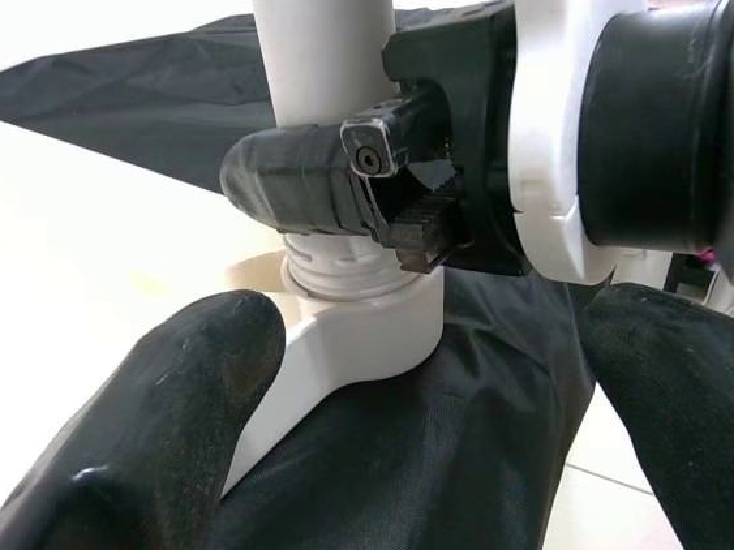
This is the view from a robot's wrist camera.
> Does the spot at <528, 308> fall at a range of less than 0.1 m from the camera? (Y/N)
N
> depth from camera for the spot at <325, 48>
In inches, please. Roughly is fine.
5 in
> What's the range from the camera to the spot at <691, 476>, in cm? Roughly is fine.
7 cm
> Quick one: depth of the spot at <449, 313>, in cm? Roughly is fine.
21 cm
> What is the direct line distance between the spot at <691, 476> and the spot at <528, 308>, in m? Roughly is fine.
0.15 m
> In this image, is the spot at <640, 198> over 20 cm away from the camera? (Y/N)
N
